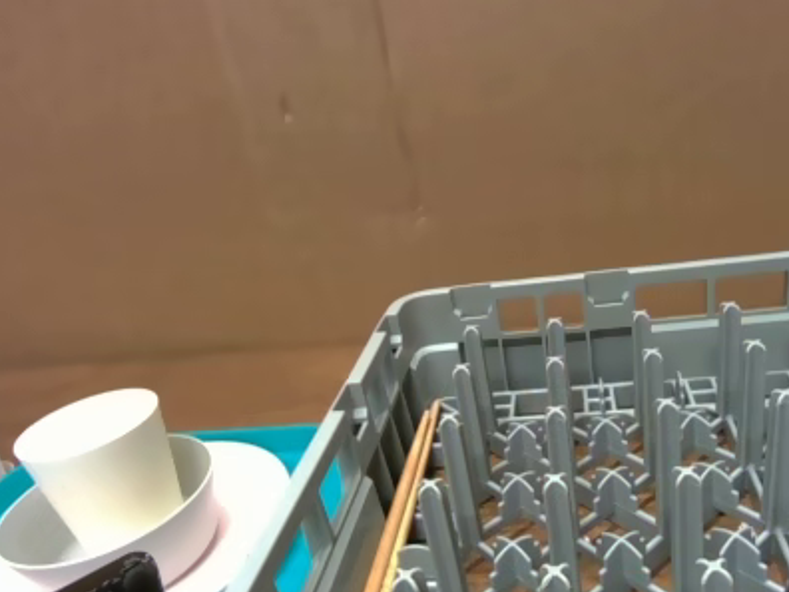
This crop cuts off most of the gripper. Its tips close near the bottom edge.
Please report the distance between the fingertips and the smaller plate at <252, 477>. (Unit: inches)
roughly 14.3 in
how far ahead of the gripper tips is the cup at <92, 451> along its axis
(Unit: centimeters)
That'd be 21.8 cm.
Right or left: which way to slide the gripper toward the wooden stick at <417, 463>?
For the wooden stick at <417, 463>, it's left.
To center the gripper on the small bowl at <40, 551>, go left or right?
Pretty sure it's left.
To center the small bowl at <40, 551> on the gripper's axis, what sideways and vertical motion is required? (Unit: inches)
In the gripper's frame, pointing the fingers straight at the small bowl at <40, 551> calls for a shift of 9.9 in to the left and 7.4 in down.
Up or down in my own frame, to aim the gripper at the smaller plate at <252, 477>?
The gripper should go down.
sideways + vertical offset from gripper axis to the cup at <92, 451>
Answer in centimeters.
To center the cup at <92, 451> on the tool axis, the gripper moves 20.4 cm to the left and 12.0 cm down.
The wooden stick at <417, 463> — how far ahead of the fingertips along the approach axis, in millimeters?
266 mm in the pointing direction.
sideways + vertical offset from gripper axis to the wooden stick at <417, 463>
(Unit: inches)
You'd move 1.4 in to the left and 6.3 in down.
